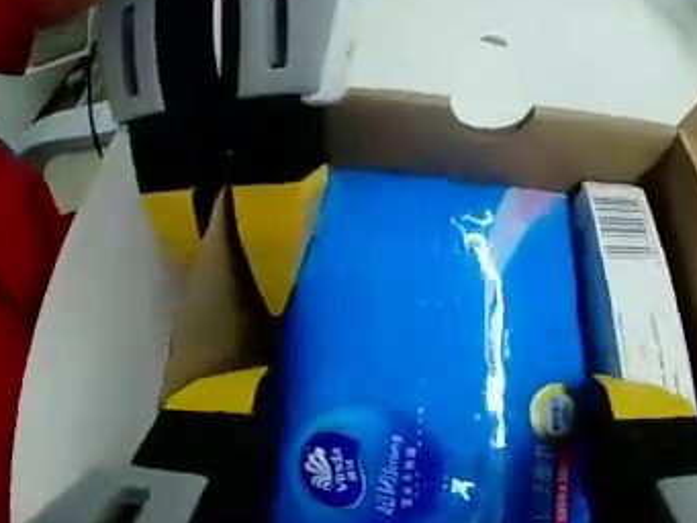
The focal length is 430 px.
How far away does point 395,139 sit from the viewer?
0.144 metres

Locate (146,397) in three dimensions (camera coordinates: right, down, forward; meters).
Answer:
(-0.095, 0.066, 0.178)

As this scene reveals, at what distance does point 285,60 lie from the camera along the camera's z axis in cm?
9.7

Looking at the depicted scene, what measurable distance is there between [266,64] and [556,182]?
115 millimetres

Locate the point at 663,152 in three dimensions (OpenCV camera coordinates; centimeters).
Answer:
(12.0, -3.8, 12.9)

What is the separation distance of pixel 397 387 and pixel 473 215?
65 mm

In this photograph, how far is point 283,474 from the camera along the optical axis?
0.354 feet

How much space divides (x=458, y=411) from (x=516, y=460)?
0.072ft

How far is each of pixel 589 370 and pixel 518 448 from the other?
0.122ft

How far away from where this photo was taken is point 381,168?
0.508 feet

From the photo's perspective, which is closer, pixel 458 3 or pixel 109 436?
pixel 109 436

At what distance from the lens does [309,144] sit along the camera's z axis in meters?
0.110

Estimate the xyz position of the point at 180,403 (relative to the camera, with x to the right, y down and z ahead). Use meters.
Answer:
(-0.039, 0.034, 0.091)

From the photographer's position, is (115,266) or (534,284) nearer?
(534,284)

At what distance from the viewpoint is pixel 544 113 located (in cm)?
12.7

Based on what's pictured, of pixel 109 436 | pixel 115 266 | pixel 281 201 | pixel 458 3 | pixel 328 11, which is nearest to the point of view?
pixel 328 11

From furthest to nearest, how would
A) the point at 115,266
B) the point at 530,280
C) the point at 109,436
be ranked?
the point at 115,266 > the point at 109,436 > the point at 530,280

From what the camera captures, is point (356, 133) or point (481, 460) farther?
point (356, 133)

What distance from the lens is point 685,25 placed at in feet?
1.111

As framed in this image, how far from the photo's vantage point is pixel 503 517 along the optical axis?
9.7 centimetres

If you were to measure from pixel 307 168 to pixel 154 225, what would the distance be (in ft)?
0.174

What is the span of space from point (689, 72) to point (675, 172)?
0.301 metres

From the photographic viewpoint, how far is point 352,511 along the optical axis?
0.333 ft
